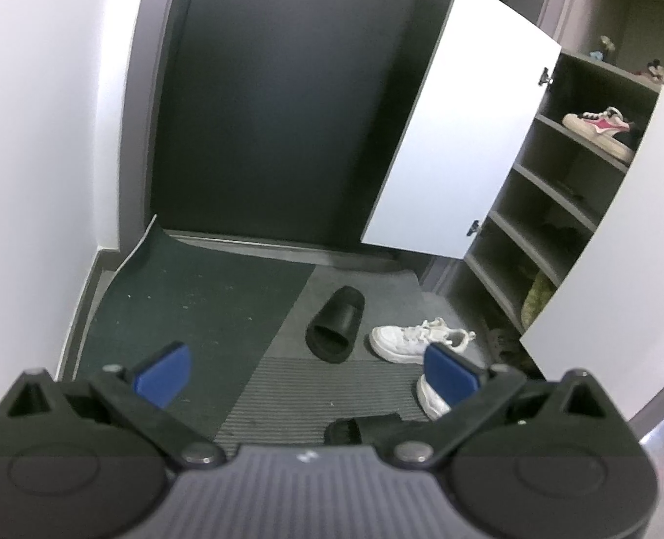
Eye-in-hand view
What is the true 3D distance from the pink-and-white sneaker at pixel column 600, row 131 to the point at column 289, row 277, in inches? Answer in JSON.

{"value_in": 37.7}

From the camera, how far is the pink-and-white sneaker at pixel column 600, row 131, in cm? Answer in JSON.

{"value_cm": 66.2}

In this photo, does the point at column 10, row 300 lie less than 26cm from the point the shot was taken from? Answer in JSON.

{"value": false}

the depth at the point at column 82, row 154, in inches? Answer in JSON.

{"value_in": 23.0}

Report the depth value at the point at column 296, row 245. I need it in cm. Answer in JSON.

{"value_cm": 119.0}

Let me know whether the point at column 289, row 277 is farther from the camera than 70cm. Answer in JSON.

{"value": true}

